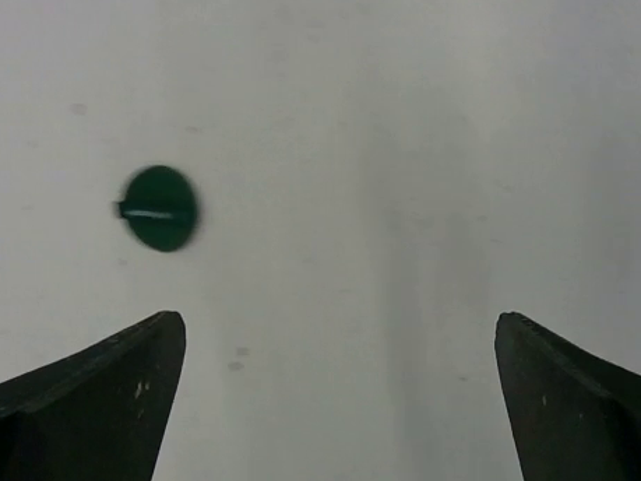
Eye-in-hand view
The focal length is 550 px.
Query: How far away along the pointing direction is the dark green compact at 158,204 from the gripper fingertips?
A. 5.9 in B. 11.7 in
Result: A
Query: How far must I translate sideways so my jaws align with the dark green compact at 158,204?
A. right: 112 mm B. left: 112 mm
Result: B
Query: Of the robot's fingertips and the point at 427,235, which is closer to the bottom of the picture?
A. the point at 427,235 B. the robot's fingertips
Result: B
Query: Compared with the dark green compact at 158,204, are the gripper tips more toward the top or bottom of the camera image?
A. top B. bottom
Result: B
